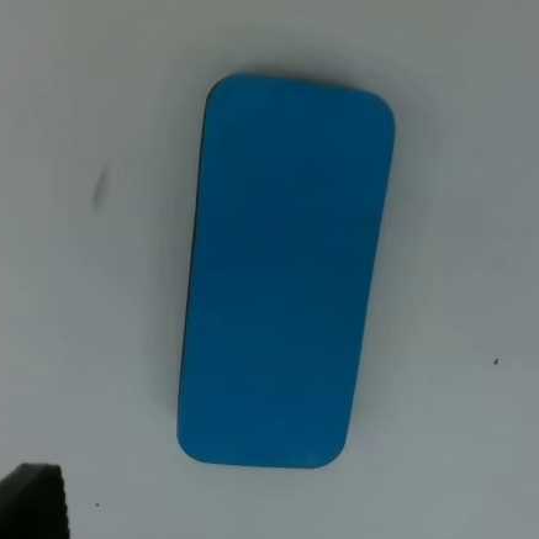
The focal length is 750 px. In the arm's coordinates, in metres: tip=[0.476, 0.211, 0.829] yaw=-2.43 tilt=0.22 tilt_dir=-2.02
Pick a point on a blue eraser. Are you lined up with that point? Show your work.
Blue eraser: at (285, 273)
Going straight down, the gripper lands at: (242, 323)
Error right in the image ≈ 0.011 m
Error up in the image ≈ 0.013 m
Image right, in the arm's axes = (cos(yaw), sin(yaw)) = (cos(-2.43), sin(-2.43)) = (-0.757, -0.653)
Image up, in the arm's axes = (-sin(yaw), cos(yaw)) = (0.653, -0.757)
Move = error right · image right + error up · image up = 0.011 · (-0.757, -0.653) + 0.013 · (0.653, -0.757) = (0.000, -0.017) m
Target = tip + move = (0.476, 0.211) + (0.000, -0.017) = (0.476, 0.194) m
Length of the move = √(0.000² + (-0.017)²) = 0.017 m
Lined up (within 0.02 m)? 0.017 < 0.02, so yes
